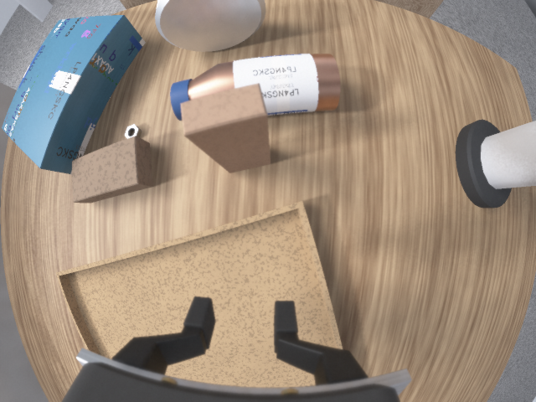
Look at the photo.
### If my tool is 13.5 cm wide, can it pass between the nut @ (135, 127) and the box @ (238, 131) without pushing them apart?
Nope.

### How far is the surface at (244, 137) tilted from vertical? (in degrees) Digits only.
0

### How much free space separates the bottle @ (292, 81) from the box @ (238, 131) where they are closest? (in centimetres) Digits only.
1.8

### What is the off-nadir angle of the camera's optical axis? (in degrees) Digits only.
2

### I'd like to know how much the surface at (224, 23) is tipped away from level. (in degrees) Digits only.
90

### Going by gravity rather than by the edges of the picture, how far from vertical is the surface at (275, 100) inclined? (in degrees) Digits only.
31

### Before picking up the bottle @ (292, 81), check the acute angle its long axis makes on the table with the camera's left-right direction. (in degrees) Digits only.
7

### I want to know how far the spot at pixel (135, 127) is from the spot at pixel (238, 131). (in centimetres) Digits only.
13.3

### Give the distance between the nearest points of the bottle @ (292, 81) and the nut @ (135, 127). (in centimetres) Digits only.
4.5

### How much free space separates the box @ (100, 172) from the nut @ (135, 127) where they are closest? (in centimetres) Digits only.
0.6

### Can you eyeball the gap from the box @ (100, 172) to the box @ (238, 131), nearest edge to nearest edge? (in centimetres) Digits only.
6.4

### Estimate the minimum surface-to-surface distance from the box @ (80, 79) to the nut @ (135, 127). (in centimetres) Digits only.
4.9

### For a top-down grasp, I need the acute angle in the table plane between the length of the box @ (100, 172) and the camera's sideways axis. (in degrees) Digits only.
10

